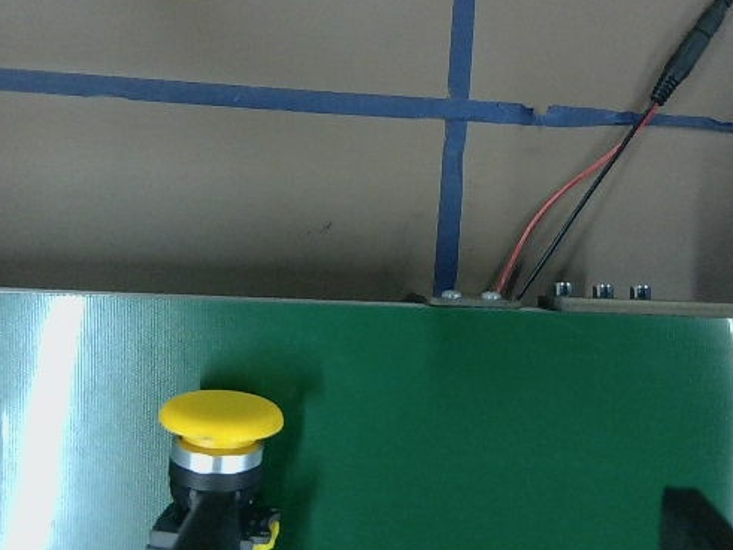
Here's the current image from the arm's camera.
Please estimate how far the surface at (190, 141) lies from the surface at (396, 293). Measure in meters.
The distance is about 0.116 m.
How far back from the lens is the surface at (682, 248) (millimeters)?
Estimated at 315 mm.
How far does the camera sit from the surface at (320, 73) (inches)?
About 12.4 in from the camera.
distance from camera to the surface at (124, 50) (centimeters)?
It's about 31.7 cm away.
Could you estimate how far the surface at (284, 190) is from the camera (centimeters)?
That's 31.6 cm.
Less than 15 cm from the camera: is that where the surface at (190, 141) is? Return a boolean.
False
